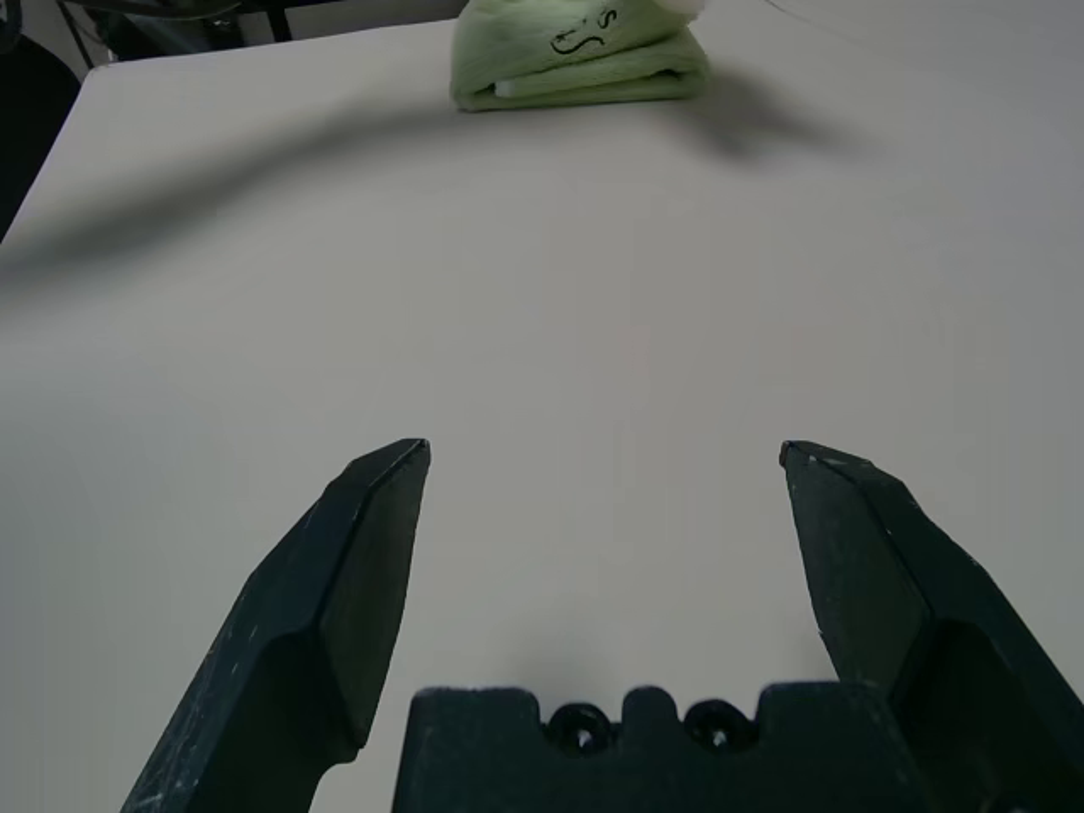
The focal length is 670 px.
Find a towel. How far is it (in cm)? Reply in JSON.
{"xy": [520, 51], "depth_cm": 43.6}
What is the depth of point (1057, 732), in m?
0.063
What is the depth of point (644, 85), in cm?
44.7
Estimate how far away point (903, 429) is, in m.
0.224
